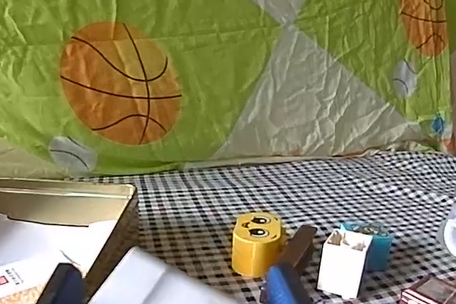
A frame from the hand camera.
Prompt: Which direction, right or left, would you tug the small carton at <8, 289> to get it nearer the middle of the image?
Response: right

Prompt: Moving sideways at a steady speed, the small carton at <8, 289> would exit the picture quickest by heading which way, left or right?
Response: left

